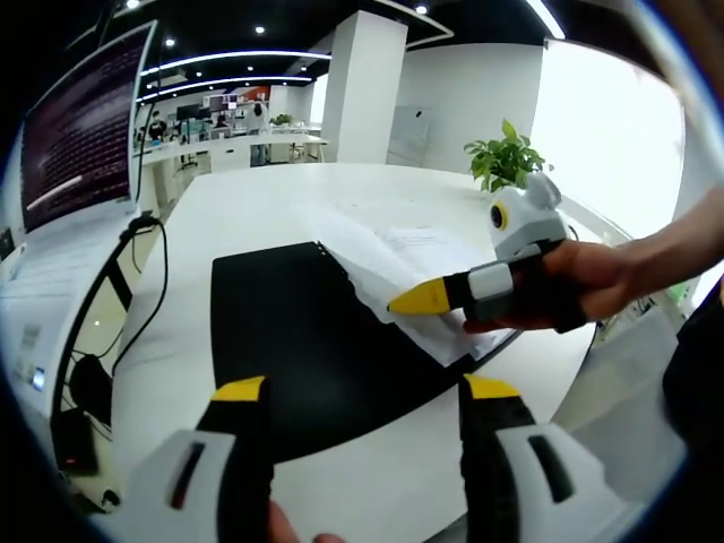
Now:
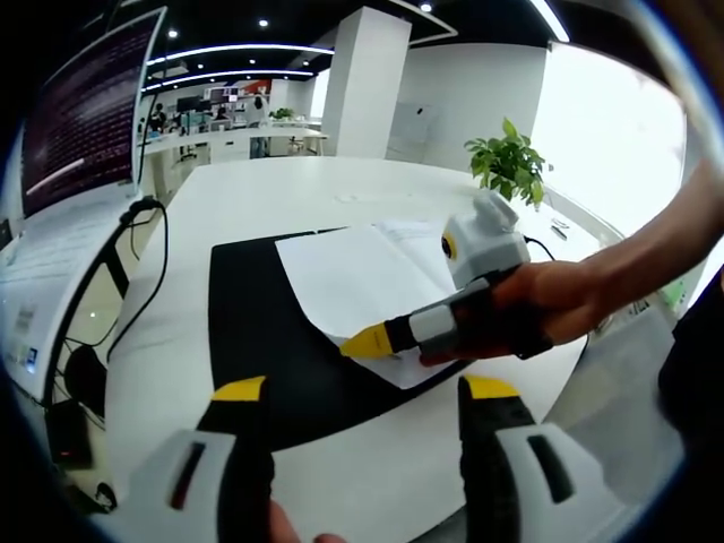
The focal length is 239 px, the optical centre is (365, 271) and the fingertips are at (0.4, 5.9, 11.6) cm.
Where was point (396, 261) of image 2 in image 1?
[399, 270]
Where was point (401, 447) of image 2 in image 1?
[407, 454]
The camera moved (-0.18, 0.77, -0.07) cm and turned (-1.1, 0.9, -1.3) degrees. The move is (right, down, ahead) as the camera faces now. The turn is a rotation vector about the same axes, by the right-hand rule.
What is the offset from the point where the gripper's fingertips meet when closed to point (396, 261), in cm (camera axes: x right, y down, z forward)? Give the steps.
Same point in image 1: (399, 270)
Lens distortion: small
With the camera's turn undone = (399, 270) rotated by (1.1, -0.9, 1.3) degrees = (395, 266)
Disparity in y = 266 − 261 = 5 px, too small to triangulate
Estimated depth ≈ 36.7 cm
Right of the camera = (x − centre x) × depth ÷ focal length = (396 − 365) × 36.7 ÷ 239 = 4.8 cm
Down from the camera = (y − centre y) × depth ÷ focal length = (261 − 271) × 36.7 ÷ 239 = -1.5 cm
From the fingertips = (right, down, depth) − fingertips = (4.8, -1.5, 36.7) − (0.4, 5.9, 11.6) = (4.4, -7.4, 25.1) cm
Between the fingers? no
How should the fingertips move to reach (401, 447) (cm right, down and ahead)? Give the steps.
Same point in image 1: (407, 454)
Lens distortion: too large to triangulate
Estimated depth ≈ 15.9 cm
Right of the camera ≈ 3.0 cm
Down from the camera ≈ 14.7 cm
From the fingertips = (right, down, depth) − fingertips = (3.0, 14.7, 15.9) − (0.4, 5.9, 11.6) = (2.6, 8.8, 4.3) cm
Between the fingers? no
